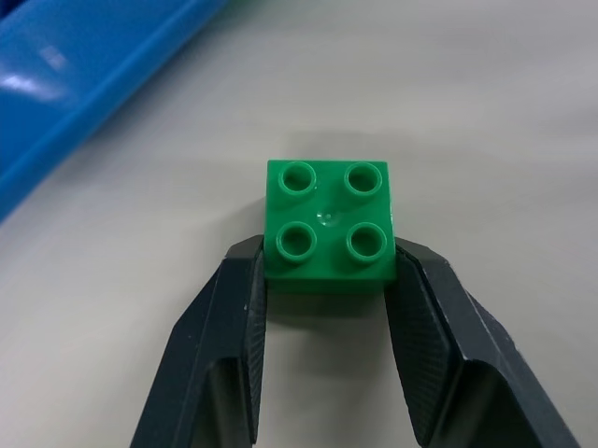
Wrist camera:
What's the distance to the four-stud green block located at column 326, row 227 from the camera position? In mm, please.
91 millimetres
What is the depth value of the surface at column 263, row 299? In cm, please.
9.0 centimetres
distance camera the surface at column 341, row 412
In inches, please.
3.6 inches
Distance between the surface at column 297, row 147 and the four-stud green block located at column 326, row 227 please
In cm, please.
3.5 centimetres
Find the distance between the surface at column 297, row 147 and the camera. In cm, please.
11.5 centimetres
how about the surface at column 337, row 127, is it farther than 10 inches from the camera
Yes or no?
no
